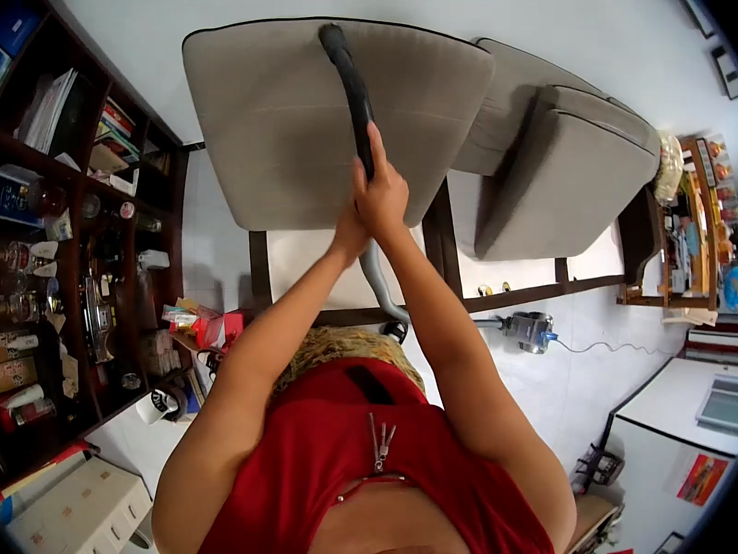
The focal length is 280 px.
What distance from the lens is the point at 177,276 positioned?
1.212 meters

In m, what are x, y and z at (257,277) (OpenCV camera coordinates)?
(-0.451, 0.004, 1.086)

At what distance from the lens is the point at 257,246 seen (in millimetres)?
1085

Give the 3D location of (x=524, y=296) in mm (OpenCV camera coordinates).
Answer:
(822, 112, 1334)

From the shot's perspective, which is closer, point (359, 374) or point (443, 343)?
point (443, 343)

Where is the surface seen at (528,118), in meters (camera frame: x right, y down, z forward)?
(0.585, -0.550, 0.775)

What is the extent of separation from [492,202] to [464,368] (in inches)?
39.13

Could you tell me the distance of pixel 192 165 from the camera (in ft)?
4.034

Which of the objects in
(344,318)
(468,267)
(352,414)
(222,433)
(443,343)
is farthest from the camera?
(344,318)

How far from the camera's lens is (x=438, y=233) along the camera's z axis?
1206 millimetres

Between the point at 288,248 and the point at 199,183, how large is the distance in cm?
67.5

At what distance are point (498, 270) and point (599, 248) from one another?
88.9cm

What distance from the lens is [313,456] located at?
0.238m

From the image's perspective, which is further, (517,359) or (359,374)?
(517,359)

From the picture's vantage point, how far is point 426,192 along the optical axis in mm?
924

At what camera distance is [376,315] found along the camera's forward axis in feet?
4.989

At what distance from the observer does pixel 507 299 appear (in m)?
1.310

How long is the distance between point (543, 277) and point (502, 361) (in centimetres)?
61.5

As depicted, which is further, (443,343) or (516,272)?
(516,272)

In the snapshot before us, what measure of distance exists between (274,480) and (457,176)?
1340 mm

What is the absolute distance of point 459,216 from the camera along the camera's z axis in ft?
4.099

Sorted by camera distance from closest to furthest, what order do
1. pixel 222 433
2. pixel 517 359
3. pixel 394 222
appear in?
pixel 222 433, pixel 394 222, pixel 517 359

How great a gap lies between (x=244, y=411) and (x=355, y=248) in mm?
291
